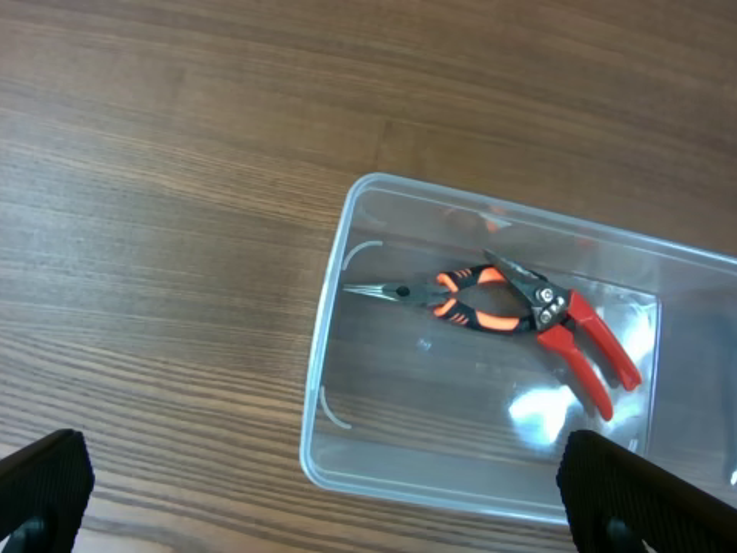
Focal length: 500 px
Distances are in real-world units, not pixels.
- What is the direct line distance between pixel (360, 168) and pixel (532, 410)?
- ~238 millimetres
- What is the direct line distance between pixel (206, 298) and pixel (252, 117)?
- ~145 millimetres
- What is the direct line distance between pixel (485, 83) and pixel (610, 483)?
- ~406 millimetres
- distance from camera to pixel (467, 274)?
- 406 millimetres.
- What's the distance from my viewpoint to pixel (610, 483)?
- Around 83 millimetres.
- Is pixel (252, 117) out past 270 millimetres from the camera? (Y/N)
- Y
